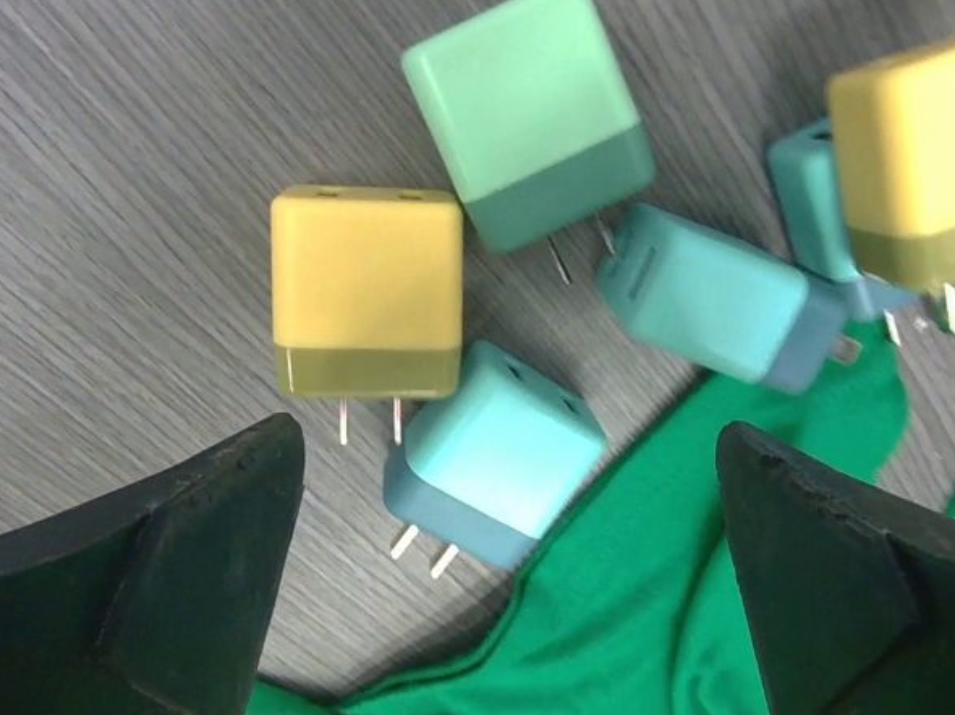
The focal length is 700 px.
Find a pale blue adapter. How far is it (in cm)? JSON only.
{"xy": [492, 460], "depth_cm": 16.4}
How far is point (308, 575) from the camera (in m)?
0.20
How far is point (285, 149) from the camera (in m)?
0.16
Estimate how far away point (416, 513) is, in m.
0.17
